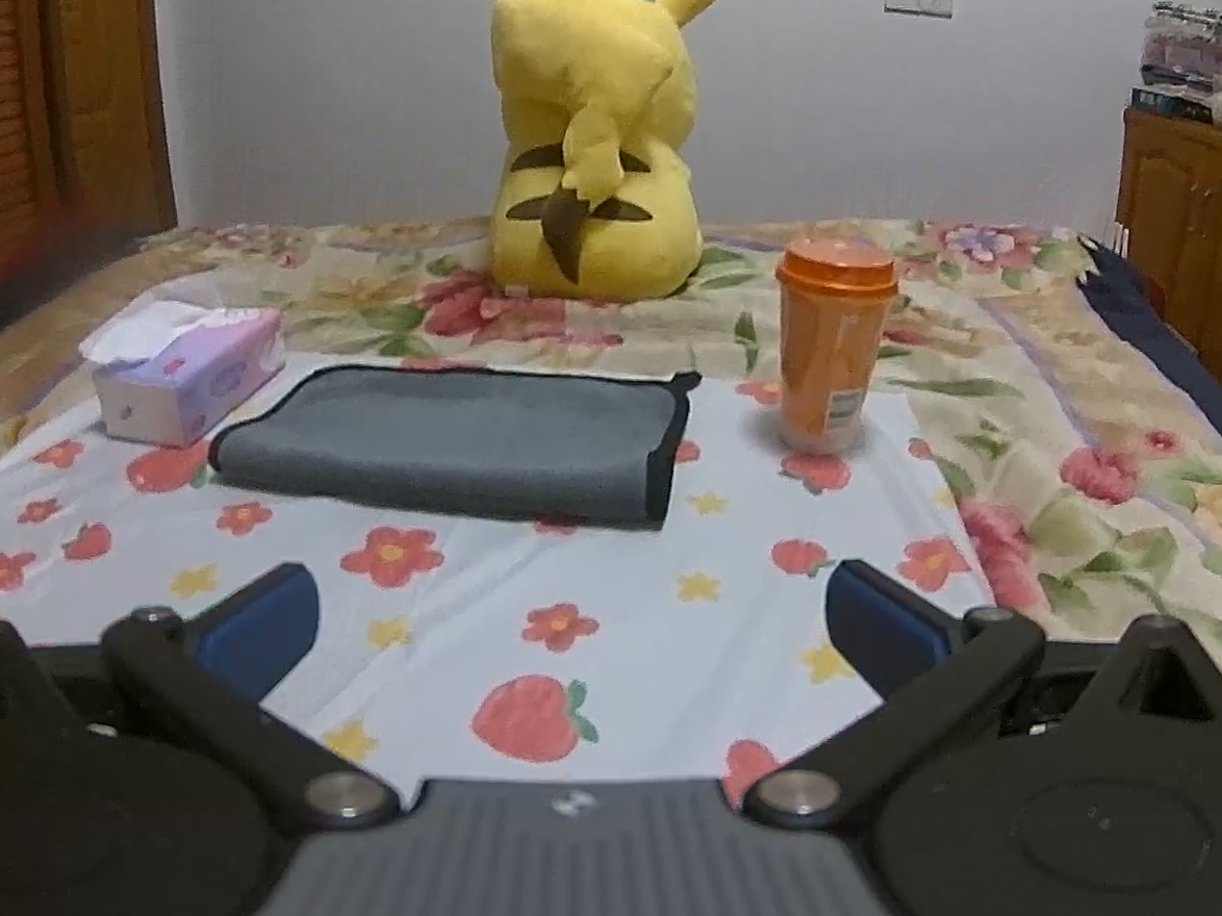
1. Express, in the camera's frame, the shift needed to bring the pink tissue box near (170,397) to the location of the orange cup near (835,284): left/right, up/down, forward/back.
Right by 45.2 centimeters / up by 7.0 centimeters / back by 4.5 centimeters.
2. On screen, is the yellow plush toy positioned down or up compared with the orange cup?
Up.
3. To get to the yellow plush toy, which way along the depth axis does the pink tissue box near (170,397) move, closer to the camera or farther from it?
Farther.
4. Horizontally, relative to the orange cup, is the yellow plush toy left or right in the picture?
Left.
